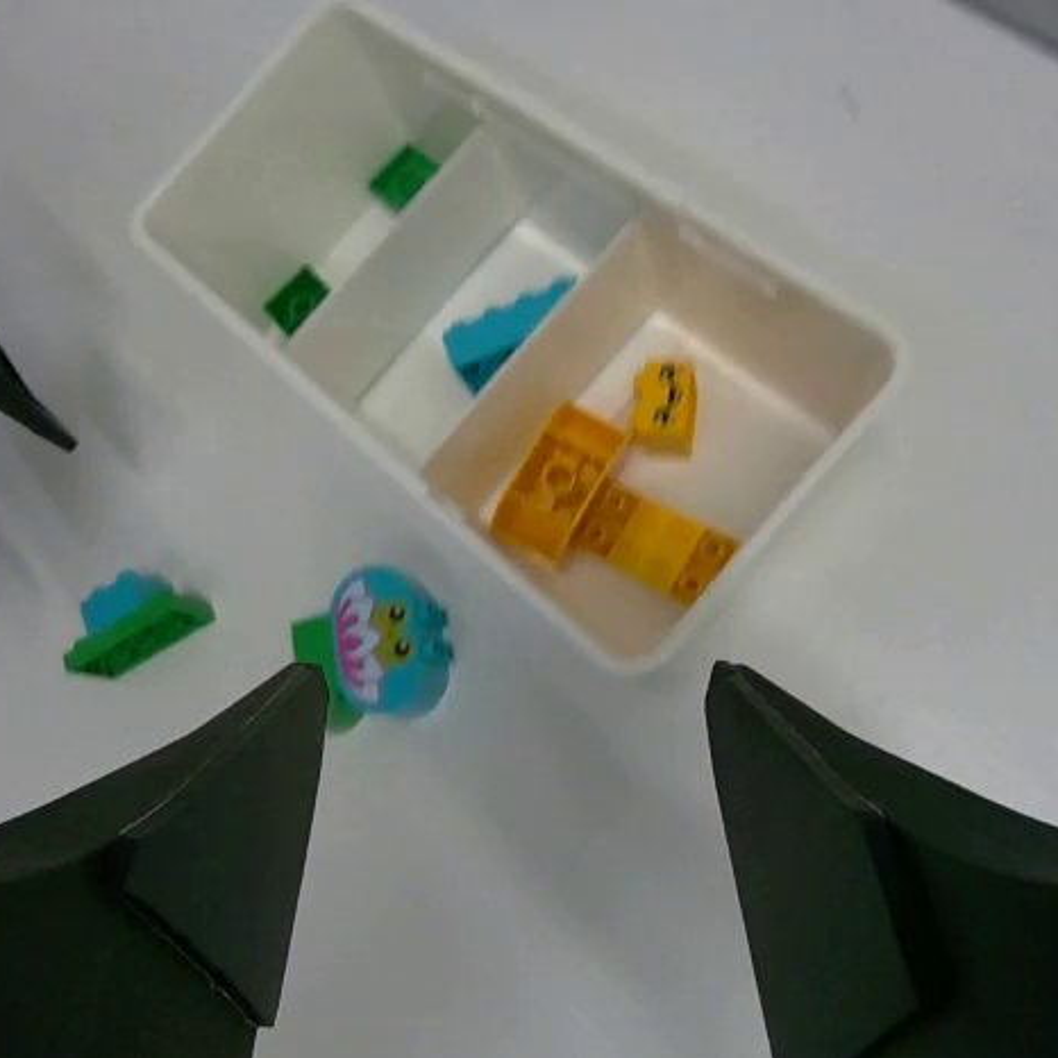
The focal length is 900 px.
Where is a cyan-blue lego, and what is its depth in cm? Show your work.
Position in the image: (130, 591)
Edges: (82, 618), (155, 576)
Apparent size = sqrt((155 - 82)^2 + (618 - 576)^2) = 84 px
Physical size ≈ 3.8 cm
Distance = focal length * physical size / apparent size = 900 * 3.8 / 84 = 40.7 cm
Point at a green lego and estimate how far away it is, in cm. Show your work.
Position in the image: (407, 164)
Edges: (381, 199), (426, 154)
Apparent size = sqrt((426 - 381)^2 + (199 - 154)^2) = 64 px
Physical size ≈ 3.2 cm
Distance = focal length * physical size / apparent size = 900 * 3.2 / 64 = 45.0 cm
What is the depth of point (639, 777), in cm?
36.1
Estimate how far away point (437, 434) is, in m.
0.42
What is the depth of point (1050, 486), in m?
0.35
